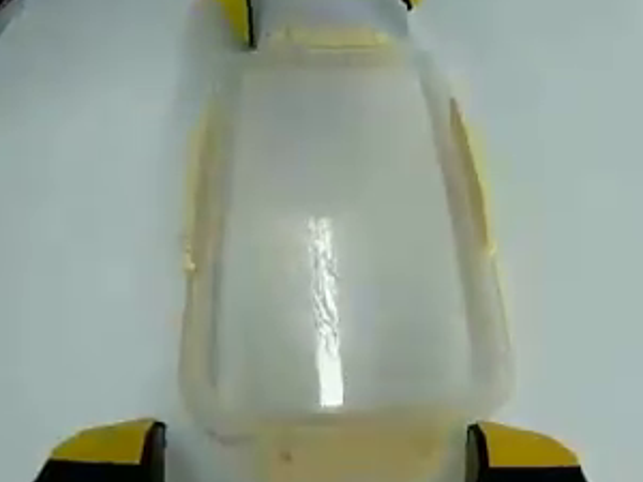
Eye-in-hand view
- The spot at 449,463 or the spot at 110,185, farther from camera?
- The spot at 110,185
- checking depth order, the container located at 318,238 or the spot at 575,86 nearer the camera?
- The container located at 318,238
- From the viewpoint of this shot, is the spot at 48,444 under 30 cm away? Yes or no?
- Yes
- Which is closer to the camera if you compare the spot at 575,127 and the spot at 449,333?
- The spot at 449,333
